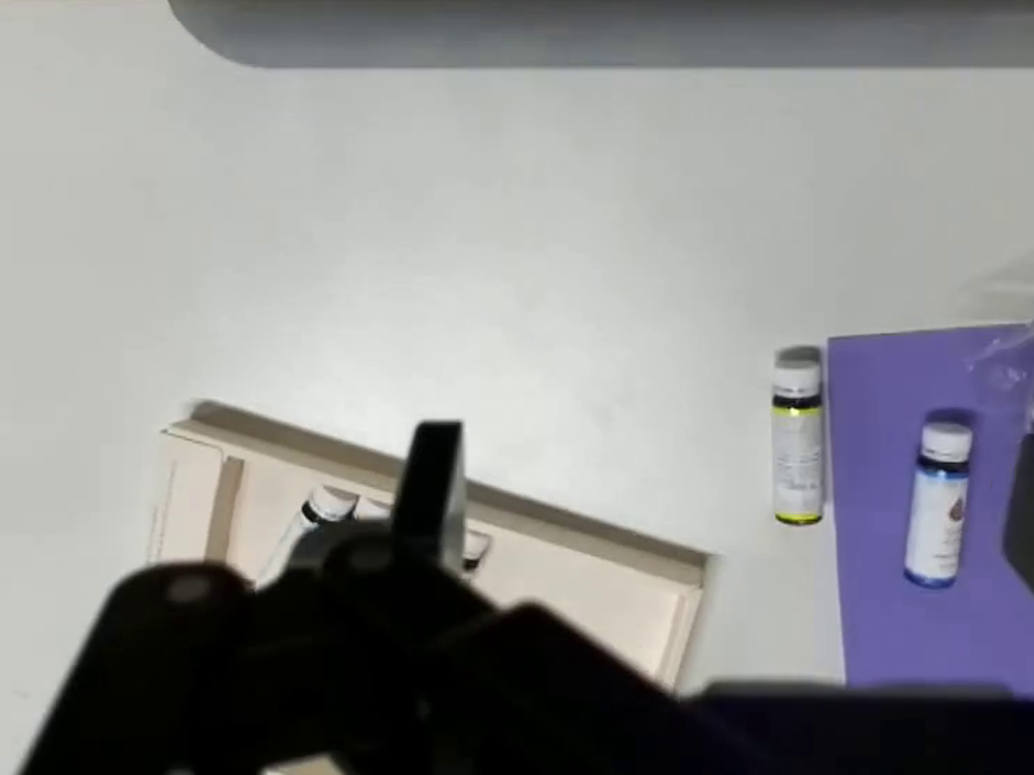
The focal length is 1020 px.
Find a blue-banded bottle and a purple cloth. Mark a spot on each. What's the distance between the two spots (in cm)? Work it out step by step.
Blue-banded bottle: pixel (935, 509), depth ~ 48.1 cm
Purple cloth: pixel (889, 644), depth ~ 52.3 cm
Gap in the image plane ~ 7.6 cm
Depth gap = 52.3 - 48.1 = 4.2 cm
Straight-line distance = sqrt(gap in the image plane**2 + depth gap**2) = sqrt(7.6**2 + 4.2**2) = 8.7 cm
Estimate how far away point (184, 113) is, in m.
0.51
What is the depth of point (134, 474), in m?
0.56
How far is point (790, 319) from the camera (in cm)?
49.4
